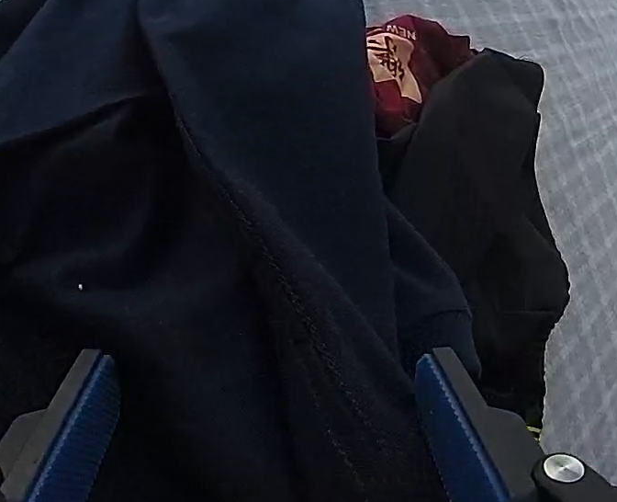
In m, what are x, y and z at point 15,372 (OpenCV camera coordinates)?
(-0.067, 0.029, 0.116)

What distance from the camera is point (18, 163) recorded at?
0.407 feet

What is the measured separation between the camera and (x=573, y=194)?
47.7cm

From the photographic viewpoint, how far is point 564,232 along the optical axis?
45.4cm

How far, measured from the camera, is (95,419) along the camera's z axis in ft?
0.325

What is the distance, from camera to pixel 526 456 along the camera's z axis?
8.1 cm

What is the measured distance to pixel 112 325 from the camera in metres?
0.121

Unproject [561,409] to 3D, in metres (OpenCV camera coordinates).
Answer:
(0.204, 0.130, 0.410)

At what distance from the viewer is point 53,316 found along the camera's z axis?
12.1 centimetres

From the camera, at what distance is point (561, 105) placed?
49.9cm

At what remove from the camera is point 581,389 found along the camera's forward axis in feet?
1.415

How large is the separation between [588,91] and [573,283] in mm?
233

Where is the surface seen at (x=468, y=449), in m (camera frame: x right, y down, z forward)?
(0.027, 0.033, 0.087)
